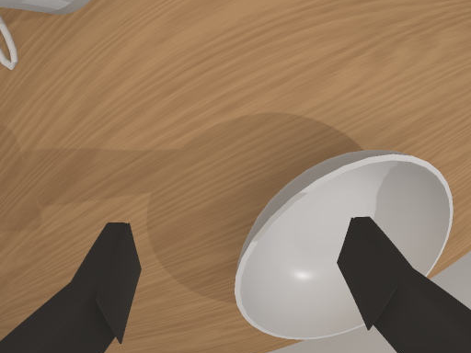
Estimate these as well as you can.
[INFO] Vertical fingertip aim correction toward point (193, 64) (wrist cam): up
[INFO] point (74, 82) alignment move from the gripper's centerline (millimetres; count left and up as positive): 91, 59
[INFO] fingertips → the bowl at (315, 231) (millimetres): 103
[INFO] point (412, 203) lateral side relative to the gripper: right
[INFO] gripper approach distance point (193, 64) (millimetres): 70
